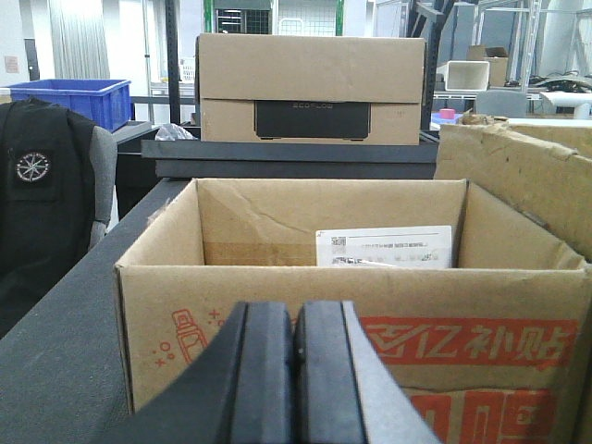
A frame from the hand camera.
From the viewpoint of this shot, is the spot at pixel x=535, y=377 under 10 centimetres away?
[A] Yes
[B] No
B
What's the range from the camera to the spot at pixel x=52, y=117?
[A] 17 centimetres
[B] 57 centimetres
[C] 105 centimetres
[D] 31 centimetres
C
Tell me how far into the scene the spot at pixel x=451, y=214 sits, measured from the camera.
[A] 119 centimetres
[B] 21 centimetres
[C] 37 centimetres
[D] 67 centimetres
C
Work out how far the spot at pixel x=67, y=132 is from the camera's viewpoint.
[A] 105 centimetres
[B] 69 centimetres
A
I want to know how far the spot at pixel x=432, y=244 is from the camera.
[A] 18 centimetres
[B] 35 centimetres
B
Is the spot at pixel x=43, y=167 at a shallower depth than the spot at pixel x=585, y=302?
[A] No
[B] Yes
A
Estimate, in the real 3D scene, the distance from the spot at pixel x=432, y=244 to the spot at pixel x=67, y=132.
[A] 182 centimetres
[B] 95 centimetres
B
